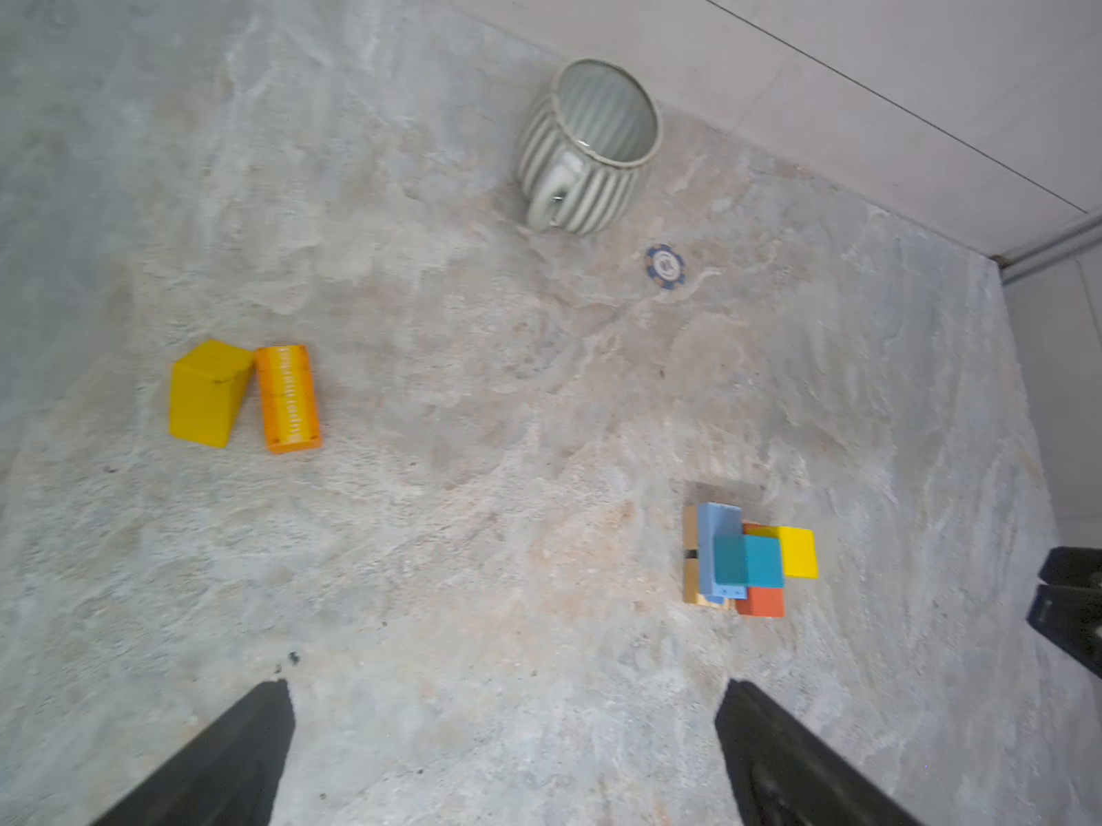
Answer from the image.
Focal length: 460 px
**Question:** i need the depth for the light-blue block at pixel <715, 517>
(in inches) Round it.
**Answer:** roughly 13 in

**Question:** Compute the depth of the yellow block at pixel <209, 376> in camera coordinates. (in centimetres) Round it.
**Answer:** roughly 25 cm

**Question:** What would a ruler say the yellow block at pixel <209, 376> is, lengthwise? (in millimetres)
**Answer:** roughly 55 mm

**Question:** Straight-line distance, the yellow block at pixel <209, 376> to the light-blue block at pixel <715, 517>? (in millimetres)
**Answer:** roughly 328 mm

